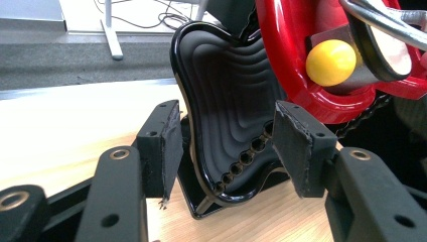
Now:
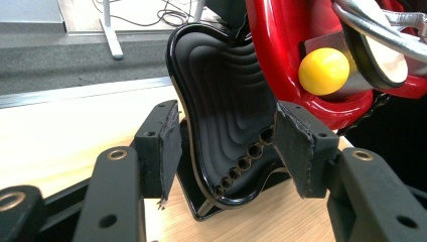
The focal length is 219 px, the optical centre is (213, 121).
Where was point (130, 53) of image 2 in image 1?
[130, 54]
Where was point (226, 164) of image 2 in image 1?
[226, 162]
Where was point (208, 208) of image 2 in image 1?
[208, 205]
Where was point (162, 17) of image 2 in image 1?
[163, 20]
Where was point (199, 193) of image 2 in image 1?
[199, 190]
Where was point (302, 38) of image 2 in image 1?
[308, 33]
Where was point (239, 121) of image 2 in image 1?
[240, 120]
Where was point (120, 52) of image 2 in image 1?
[120, 53]
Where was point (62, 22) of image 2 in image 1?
[63, 21]
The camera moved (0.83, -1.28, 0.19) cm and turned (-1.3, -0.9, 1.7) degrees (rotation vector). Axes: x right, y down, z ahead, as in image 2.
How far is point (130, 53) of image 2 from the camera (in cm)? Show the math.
Match in image 1: (130, 54)
Lens distortion: small
With the camera's turn undone = (130, 54) rotated by (1.3, 0.9, -1.7) degrees = (131, 51)
Disparity in y = 51 − 53 = -2 px, too small to triangulate
Depth by eye ≈ 155.5 cm
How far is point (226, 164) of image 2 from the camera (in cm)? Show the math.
Match in image 1: (226, 162)
Lens distortion: small
With the camera's turn undone = (226, 162) rotated by (1.3, 0.9, -1.7) degrees = (231, 156)
Disparity in y = 156 − 164 = -8 px, too small to triangulate
Depth by eye ≈ 34.8 cm
